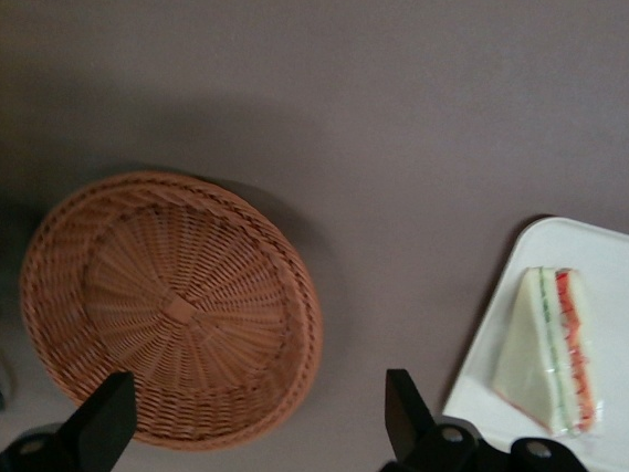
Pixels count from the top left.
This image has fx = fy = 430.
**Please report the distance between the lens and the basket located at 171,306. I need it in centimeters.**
About 44.1 centimeters.

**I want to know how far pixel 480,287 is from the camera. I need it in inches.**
About 16.9 inches.

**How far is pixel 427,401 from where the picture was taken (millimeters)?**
About 475 millimeters.

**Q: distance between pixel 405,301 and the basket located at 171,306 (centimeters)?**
About 24.0 centimeters.

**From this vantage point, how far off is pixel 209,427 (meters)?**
About 0.455 meters.

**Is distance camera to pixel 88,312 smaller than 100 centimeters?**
Yes.

